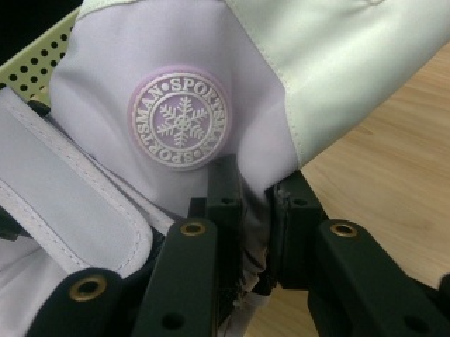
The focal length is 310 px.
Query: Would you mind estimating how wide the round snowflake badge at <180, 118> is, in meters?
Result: 0.027 meters or so.
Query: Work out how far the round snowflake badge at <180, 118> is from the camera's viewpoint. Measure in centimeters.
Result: The depth is 8.4 centimeters.
